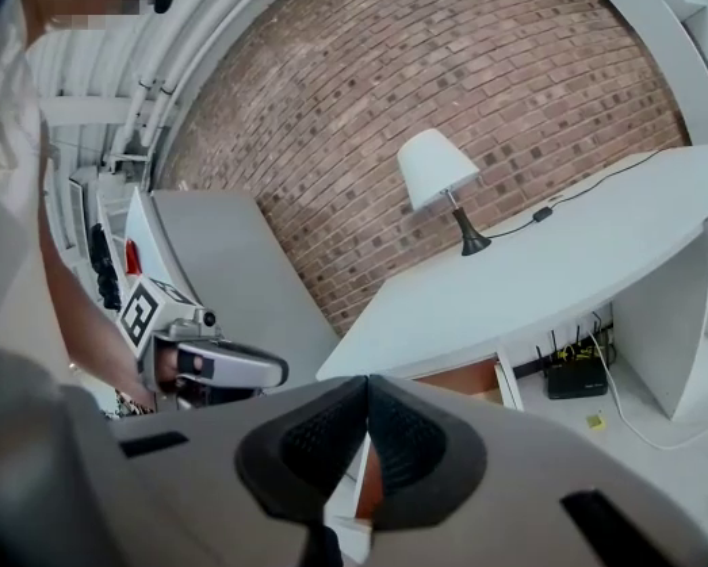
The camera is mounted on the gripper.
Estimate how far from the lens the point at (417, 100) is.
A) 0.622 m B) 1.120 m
A)
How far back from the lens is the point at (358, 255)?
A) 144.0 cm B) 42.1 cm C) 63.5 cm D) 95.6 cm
D)
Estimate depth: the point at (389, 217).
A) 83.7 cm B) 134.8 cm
A)
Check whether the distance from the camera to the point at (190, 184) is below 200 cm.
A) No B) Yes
B)
